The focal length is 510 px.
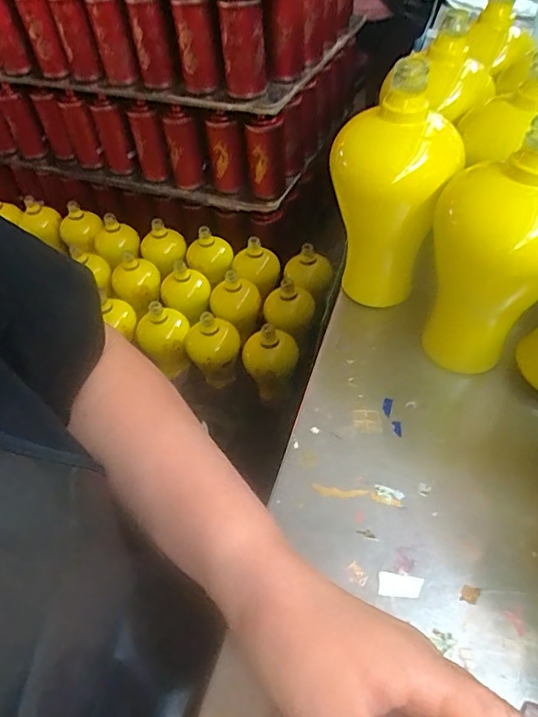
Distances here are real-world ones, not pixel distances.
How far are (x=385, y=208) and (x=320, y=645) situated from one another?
35.2 cm

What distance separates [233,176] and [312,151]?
0.22m

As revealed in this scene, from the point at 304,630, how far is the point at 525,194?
307 mm

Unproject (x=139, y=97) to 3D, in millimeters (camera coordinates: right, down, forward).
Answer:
(-295, -592, 1159)

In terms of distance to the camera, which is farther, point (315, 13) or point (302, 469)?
point (315, 13)

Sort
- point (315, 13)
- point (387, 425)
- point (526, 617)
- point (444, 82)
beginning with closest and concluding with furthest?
point (526, 617) < point (387, 425) < point (444, 82) < point (315, 13)

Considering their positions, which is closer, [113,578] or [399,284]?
[113,578]

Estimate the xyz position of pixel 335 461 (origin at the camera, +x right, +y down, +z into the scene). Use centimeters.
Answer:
(5.4, 8.3, 41.0)

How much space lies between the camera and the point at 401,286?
497mm

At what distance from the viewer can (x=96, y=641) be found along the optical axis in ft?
0.78

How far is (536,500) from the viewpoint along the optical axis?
383 mm

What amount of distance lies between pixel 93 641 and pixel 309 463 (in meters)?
0.21

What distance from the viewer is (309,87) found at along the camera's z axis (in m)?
1.21

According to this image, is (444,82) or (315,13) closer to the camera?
(444,82)

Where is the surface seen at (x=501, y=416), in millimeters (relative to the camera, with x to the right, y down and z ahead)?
(199, 50, 437)

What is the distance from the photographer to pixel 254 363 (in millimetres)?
997

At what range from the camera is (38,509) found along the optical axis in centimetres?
23.8

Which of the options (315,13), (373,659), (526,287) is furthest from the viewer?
(315,13)

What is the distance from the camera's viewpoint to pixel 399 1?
138.9 centimetres

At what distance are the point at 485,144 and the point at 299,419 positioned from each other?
31.3cm

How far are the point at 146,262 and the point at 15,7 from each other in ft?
1.96

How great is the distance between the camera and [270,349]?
984 millimetres

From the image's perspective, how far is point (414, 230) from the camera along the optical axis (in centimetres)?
44.1
